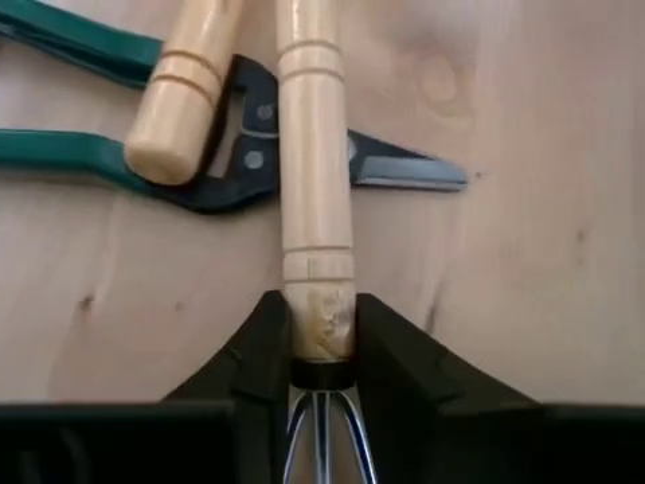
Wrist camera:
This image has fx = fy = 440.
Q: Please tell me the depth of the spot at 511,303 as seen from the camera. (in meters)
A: 0.116 m
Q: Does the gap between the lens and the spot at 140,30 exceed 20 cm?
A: No
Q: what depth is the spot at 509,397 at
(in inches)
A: 2.5 in
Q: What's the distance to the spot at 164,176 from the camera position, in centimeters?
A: 9.9 cm
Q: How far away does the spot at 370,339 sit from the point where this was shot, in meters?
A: 0.086 m
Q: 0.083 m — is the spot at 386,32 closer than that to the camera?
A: No
